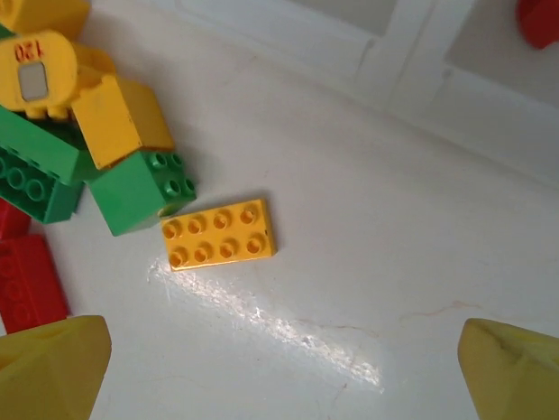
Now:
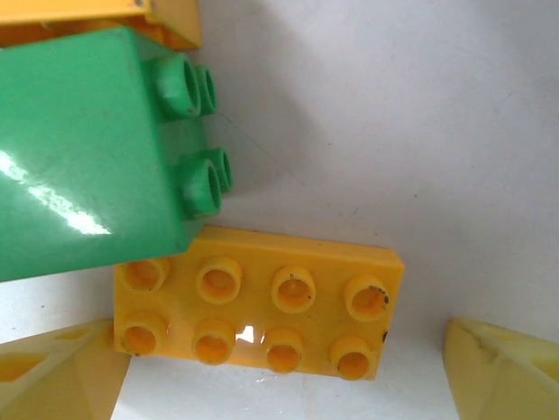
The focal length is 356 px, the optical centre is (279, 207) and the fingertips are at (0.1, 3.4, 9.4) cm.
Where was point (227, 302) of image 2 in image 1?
[199, 235]
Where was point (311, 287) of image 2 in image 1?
[225, 219]
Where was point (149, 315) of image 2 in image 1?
[175, 248]
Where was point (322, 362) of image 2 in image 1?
[242, 250]
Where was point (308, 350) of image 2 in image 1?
[234, 245]
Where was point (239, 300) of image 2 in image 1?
[203, 233]
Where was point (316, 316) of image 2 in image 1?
[231, 230]
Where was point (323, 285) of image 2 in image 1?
[230, 217]
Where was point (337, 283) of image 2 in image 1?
[235, 214]
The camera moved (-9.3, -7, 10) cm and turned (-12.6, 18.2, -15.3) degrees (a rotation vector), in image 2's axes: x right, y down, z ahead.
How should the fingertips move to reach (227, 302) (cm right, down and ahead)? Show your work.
In image 1: (199, 235)
Lens distortion: small
With the camera's turn undone = (199, 235) rotated by (12.6, -18.2, 15.3) degrees = (71, 112)
Shift in y = 112 − 302 = -190 px
Pixels from centre = 112 − 207 = -95 px
Depth = (focal length × move down − pixels from centre × move ahead) ÷ shift = (356 × (-7) − (-95) × 10) ÷ (-190) = (-2492 − (-950)) ÷ (-190) = -1542 ÷ (-190) = 8.1 cm
Right of the camera = (x − centre x) × depth ÷ focal length = (227 − 279) × 8.1 ÷ 356 = -1.2 cm
Down from the camera = (y − centre y) × depth ÷ focal length = (302 − 207) × 8.1 ÷ 356 = 2.2 cm
Offset = (right, down, depth) − fingertips = (-1.2, 2.2, 8.1) − (0.1, 3.4, 9.4) = (-1.3, -1.2, -1.3) cm
Between the fingers? maybe
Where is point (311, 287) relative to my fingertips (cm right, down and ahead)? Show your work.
In image 1: (225, 219)
Lens distortion: small
With the camera's turn undone = (225, 219) rotated by (12.6, -18.2, 15.3) degrees = (107, 104)
Shift in x = 107 − 311 = -204 px
Pixels from centre = 107 − 279 = -172 px
Depth = (focal length × move right − pixels from centre × move ahead) ÷ shift = (356 × (-9.3) − (-172) × 10) ÷ (-204) = (-3310.8 − (-1720)) ÷ (-204) = -1590.8 ÷ (-204) = 7.8 cm
Right of the camera = (x − centre x) × depth ÷ focal length = (311 − 279) × 7.8 ÷ 356 = 0.7 cm
Down from the camera = (y − centre y) × depth ÷ focal length = (287 − 207) × 7.8 ÷ 356 = 1.8 cm
Offset = (right, down, depth) − fingertips = (0.7, 1.8, 7.8) − (0.1, 3.4, 9.4) = (0.6, -1.6, -1.6) cm
Between the fingers? no
